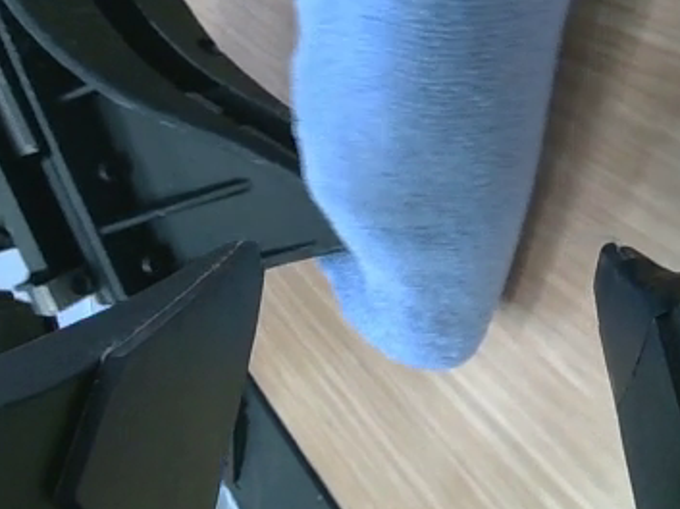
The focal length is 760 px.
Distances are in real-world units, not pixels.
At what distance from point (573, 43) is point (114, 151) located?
131 mm

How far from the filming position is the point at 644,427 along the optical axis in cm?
11.8

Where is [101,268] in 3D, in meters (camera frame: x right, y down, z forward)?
(-0.067, 0.003, 0.225)

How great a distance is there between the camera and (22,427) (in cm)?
7.2

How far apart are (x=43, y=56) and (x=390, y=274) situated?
4.50 inches

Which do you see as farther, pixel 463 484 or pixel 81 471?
pixel 463 484

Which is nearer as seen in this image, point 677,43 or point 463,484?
point 677,43

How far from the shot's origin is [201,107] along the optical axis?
210mm

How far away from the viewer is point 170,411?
108 millimetres

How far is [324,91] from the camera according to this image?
0.149 meters

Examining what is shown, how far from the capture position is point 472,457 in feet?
0.813

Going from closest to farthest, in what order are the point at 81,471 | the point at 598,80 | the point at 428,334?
the point at 81,471, the point at 598,80, the point at 428,334

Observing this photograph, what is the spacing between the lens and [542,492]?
0.219 metres

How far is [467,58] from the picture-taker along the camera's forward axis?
136 mm

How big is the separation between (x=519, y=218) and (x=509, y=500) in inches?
4.06

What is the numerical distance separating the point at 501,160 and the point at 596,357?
63mm

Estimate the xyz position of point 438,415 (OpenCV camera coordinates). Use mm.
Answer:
(34, 54, 261)

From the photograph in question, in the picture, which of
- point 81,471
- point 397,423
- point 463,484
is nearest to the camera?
point 81,471

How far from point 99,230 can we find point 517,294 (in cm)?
11.7

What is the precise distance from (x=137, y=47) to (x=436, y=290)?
0.122 m

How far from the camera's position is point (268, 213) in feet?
0.670

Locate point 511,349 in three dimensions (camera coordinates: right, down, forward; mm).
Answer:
(49, 27, 216)

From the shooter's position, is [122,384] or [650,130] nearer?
[122,384]
